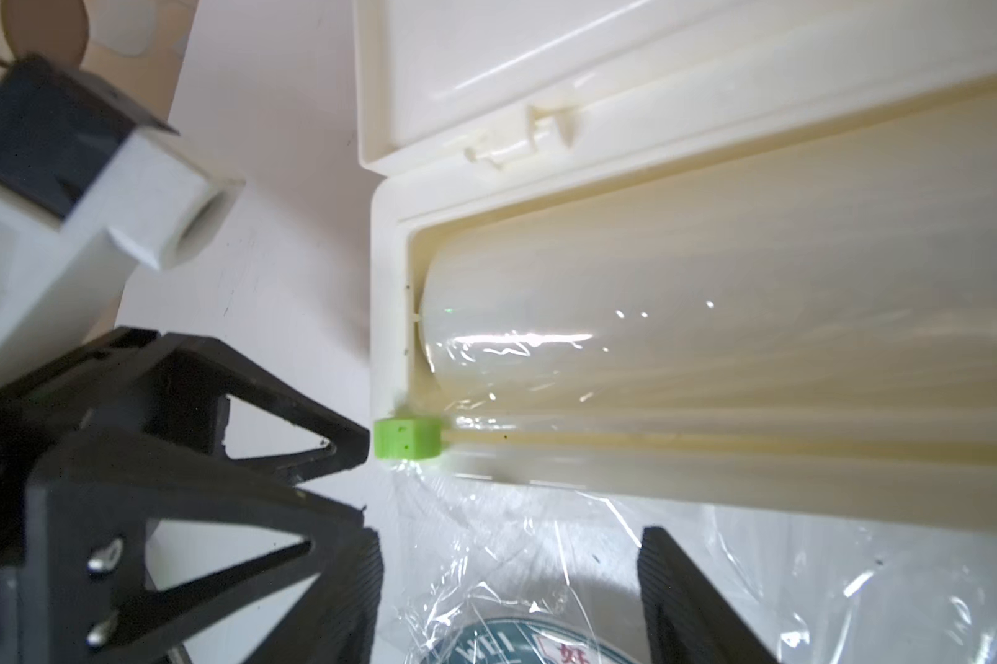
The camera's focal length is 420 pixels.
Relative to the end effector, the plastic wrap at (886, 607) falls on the right.
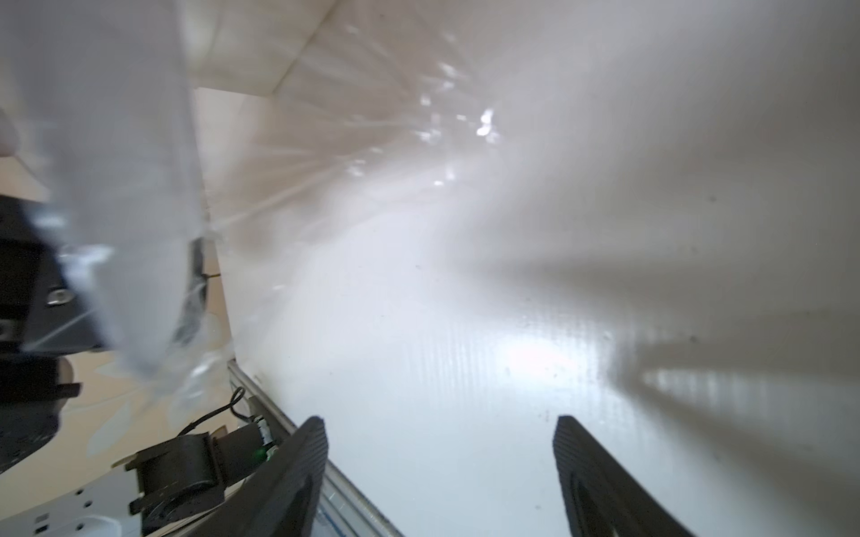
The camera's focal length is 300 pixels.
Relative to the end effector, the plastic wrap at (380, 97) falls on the left.
